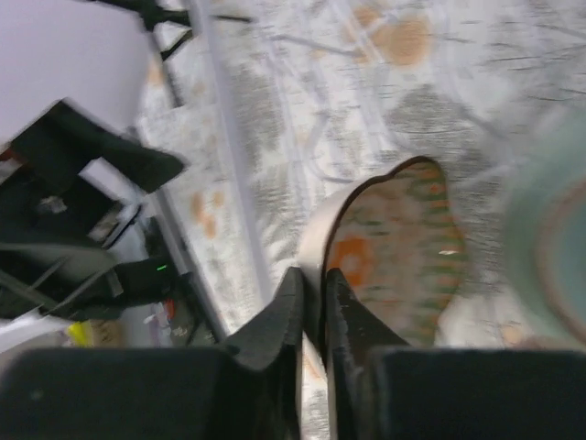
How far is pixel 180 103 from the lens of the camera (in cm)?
51.8

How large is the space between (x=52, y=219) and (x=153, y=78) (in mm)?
354

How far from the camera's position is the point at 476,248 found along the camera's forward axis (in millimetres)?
214

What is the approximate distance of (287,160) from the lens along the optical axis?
1.144ft

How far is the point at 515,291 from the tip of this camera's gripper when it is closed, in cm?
11.8

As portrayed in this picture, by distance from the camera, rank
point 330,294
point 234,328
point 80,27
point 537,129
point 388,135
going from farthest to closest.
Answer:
point 80,27, point 234,328, point 388,135, point 537,129, point 330,294

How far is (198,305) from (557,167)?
1.387 feet

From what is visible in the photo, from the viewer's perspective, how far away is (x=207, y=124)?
46.7 cm

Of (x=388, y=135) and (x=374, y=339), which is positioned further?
(x=388, y=135)

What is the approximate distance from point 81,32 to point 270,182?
1.394ft

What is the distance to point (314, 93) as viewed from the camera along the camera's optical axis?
0.316 metres

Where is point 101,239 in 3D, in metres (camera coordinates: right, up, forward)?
(-0.157, -0.016, 0.336)

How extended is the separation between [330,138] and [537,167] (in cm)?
15.4

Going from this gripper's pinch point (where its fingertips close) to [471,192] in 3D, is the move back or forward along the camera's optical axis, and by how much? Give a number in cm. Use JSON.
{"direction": "forward", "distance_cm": 6.6}

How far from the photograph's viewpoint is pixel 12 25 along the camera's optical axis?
54.8cm

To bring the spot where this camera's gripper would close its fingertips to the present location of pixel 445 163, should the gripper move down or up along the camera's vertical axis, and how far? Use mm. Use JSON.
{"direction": "up", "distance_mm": 53}

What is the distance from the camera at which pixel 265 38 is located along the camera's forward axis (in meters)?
0.365

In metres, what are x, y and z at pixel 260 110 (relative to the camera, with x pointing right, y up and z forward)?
(-0.030, 0.103, 0.378)

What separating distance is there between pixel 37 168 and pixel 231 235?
0.184 m

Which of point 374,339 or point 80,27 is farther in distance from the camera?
point 80,27

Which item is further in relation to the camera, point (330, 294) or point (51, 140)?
point (51, 140)

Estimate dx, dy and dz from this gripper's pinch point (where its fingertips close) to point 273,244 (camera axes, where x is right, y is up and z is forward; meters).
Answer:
(-0.027, -0.003, 0.223)

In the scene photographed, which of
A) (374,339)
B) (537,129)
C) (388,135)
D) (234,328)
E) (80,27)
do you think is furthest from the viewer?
(80,27)

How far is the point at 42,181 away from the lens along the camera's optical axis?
0.317 m

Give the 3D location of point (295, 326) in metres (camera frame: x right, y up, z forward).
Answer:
(0.001, -0.024, 0.088)

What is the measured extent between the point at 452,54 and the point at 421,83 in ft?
0.080

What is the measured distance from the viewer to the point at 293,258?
0.349m
